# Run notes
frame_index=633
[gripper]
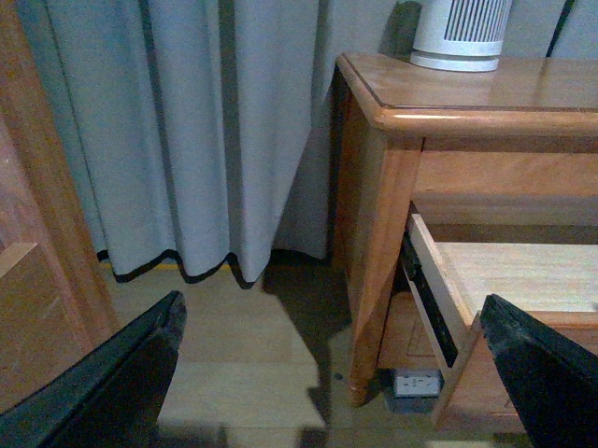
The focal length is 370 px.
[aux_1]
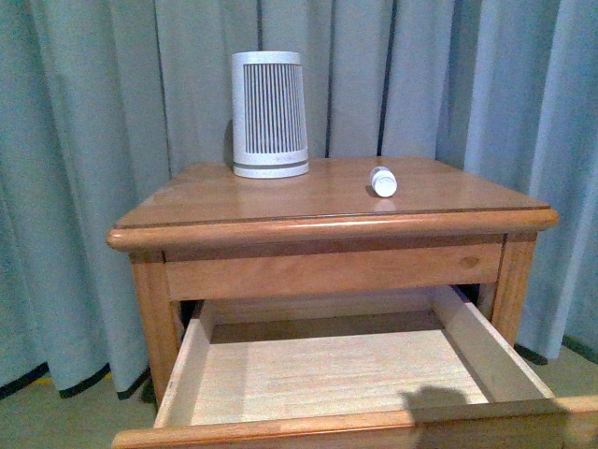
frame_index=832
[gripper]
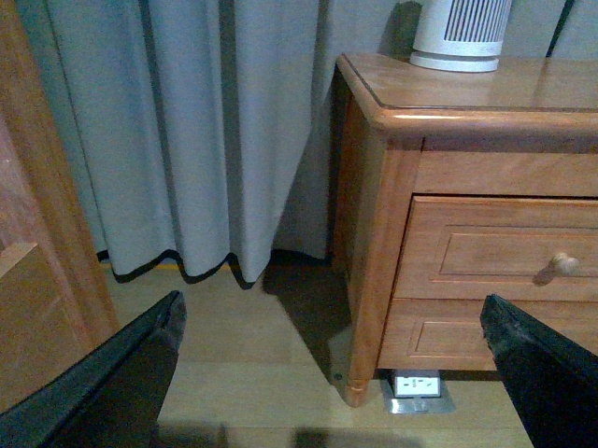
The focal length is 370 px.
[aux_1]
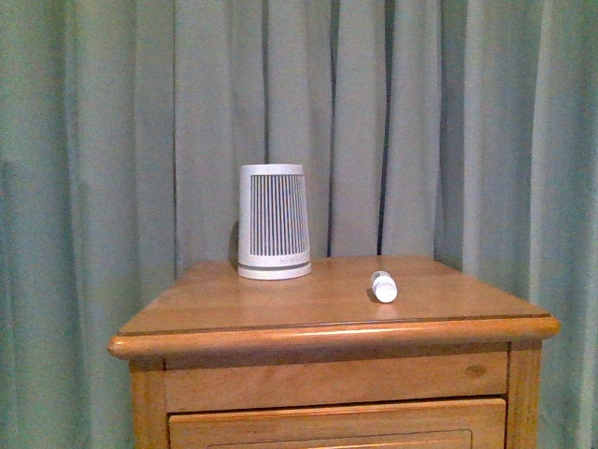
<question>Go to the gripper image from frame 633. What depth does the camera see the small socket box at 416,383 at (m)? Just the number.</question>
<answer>0.632</answer>
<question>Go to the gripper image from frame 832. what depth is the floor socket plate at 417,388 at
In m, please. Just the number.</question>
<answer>0.638</answer>
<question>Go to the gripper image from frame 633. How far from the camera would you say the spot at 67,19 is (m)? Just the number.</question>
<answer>0.572</answer>
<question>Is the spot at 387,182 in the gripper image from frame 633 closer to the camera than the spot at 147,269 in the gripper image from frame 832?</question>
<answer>yes</answer>
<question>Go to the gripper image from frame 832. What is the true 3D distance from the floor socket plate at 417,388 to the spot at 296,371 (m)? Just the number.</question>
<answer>0.216</answer>
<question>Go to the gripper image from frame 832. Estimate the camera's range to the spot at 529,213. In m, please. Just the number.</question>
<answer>0.409</answer>
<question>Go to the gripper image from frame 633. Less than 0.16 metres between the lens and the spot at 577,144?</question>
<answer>no</answer>
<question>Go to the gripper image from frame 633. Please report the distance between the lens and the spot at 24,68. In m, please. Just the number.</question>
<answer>0.370</answer>
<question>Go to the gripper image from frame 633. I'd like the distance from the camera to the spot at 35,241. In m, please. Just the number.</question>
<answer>0.397</answer>
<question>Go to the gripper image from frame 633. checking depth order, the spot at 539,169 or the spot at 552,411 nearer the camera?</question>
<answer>spot at 552,411</answer>
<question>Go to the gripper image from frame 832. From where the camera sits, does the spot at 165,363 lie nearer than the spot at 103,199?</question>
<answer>yes</answer>
